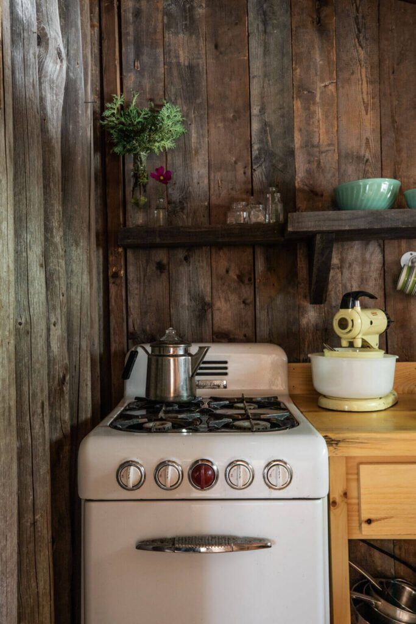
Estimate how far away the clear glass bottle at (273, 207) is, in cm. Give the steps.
Edges: (274, 186), (274, 223)
True size ≈ 13.2 cm
Apparent size = 223 − 186 = 37 px
Focal length ≈ 430 px
Depth = focal length × true size ÷ apparent size = 430 × 13.2 ÷ 37 = 153.4 cm
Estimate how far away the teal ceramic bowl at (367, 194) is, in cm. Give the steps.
Edges: (334, 194), (398, 194)
True size ≈ 20.7 cm
Apparent size = 398 − 334 = 64 px
Depth = focal length × true size ÷ apparent size = 430 × 20.7 ÷ 64 = 139.1 cm
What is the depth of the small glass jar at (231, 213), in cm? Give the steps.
Edges: (233, 202), (233, 224)
True size ≈ 7.8 cm
Apparent size = 224 − 202 = 22 px
Depth = focal length × true size ÷ apparent size = 430 × 7.8 ÷ 22 = 152.5 cm
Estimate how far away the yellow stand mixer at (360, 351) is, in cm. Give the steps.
Edges: (357, 290), (357, 412)
True size ≈ 38.2 cm
Apparent size = 412 − 290 = 122 px
Depth = focal length × true size ÷ apparent size = 430 × 38.2 ÷ 122 = 134.6 cm
